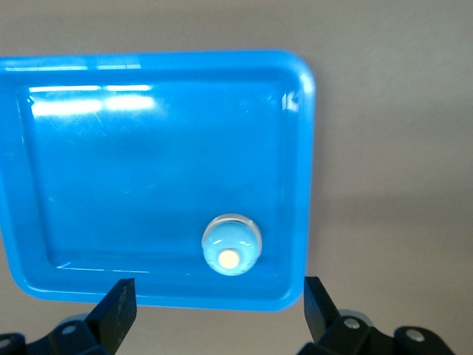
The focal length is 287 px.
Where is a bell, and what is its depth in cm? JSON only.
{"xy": [232, 245], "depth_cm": 28.5}
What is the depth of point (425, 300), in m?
0.324
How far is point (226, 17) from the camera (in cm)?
27.1
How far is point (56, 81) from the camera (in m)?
0.289
